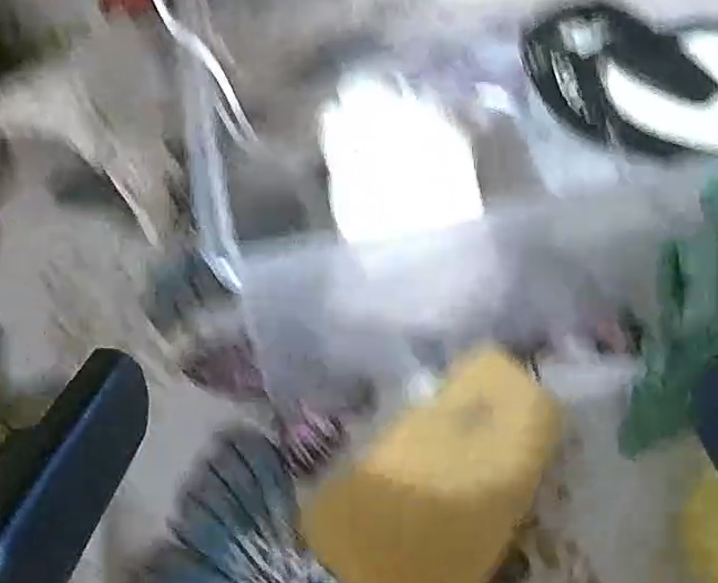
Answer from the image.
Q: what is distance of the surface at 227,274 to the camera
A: around 13.1 cm
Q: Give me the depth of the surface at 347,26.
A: around 29.0 cm
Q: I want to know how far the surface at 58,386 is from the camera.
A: around 18.7 cm
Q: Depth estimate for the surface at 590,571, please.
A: around 15.9 cm
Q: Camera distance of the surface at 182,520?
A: around 16.5 cm
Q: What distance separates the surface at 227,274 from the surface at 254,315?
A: around 2.0 cm
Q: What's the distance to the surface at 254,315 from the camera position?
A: around 14.9 cm
